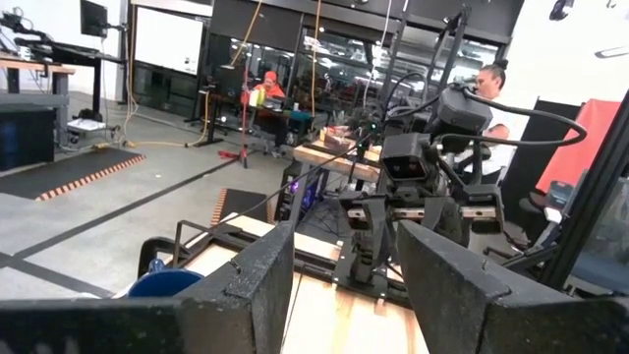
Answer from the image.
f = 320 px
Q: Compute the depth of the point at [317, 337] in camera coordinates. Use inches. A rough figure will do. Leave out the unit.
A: 23
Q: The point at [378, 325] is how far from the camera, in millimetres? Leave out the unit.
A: 646
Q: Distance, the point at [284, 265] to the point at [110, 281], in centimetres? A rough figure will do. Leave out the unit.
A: 216
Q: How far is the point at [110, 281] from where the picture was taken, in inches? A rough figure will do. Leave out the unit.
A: 71
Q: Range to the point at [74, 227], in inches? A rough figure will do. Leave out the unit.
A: 87
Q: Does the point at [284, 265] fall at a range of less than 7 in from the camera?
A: yep
